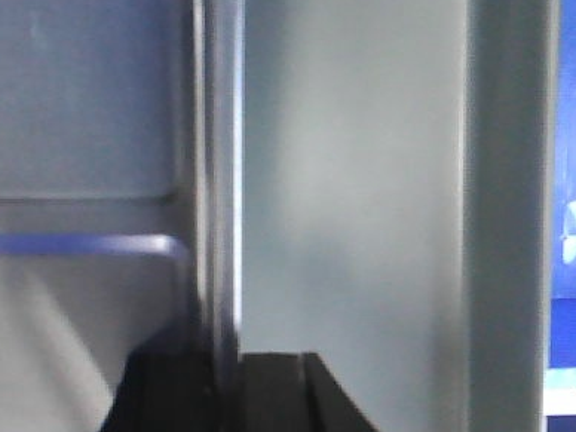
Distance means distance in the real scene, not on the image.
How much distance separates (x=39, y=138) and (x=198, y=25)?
3.2 cm

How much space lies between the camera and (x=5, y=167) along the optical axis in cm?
11.7

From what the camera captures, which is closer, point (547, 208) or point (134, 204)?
point (134, 204)

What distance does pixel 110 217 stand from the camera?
0.121 metres

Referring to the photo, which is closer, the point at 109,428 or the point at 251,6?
the point at 109,428

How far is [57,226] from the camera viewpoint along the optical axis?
0.122 m

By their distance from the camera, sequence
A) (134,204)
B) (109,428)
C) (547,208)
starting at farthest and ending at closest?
1. (547,208)
2. (134,204)
3. (109,428)

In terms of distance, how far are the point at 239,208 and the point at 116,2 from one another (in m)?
0.037

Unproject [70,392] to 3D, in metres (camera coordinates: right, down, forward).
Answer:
(-0.039, 0.032, 0.129)

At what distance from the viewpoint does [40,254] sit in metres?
0.124

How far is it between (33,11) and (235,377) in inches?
2.51

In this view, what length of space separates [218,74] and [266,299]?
5.1cm

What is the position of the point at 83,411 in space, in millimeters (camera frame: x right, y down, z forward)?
(-36, 35, 129)

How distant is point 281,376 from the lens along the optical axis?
103 millimetres

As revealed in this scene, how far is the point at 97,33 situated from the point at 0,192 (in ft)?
0.106

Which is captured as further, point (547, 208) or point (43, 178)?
point (547, 208)

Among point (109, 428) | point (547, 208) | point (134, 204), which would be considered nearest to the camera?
point (109, 428)

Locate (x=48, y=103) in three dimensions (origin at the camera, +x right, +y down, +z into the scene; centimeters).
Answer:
(-3.8, -1.8, 11.3)

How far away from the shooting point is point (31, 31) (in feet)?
0.362

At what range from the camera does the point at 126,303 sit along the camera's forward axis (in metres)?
0.124

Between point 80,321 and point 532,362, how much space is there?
3.69 inches

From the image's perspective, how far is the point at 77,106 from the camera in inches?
4.47

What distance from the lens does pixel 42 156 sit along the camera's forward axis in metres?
0.117
